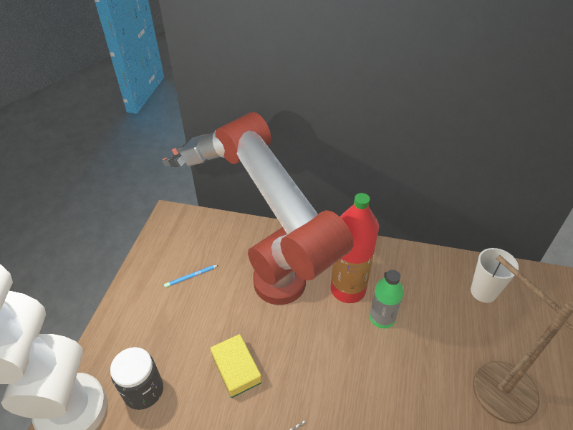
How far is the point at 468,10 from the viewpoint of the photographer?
1099mm

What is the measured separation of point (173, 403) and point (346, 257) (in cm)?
47.0

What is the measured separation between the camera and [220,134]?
1.230 metres

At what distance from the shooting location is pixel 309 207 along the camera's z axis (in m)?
1.002

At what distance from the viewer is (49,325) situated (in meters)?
1.843

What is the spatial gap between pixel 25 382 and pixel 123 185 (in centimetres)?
165.1

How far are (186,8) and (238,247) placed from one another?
2.062ft

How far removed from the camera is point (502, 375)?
1.033 meters

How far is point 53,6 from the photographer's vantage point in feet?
9.139

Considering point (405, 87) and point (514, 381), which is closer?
point (514, 381)

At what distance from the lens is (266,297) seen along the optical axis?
3.800 feet

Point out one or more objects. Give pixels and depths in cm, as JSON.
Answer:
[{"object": "pen", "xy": [190, 276], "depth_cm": 121.9}]

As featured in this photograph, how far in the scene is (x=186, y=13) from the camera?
1.256m

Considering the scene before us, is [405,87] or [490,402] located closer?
[490,402]

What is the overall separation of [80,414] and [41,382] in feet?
0.554

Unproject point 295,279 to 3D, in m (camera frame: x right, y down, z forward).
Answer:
(0.022, 0.156, 1.178)

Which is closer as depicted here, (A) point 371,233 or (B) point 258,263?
(A) point 371,233

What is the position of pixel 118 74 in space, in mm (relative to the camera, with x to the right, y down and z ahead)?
(-896, -747, 2605)
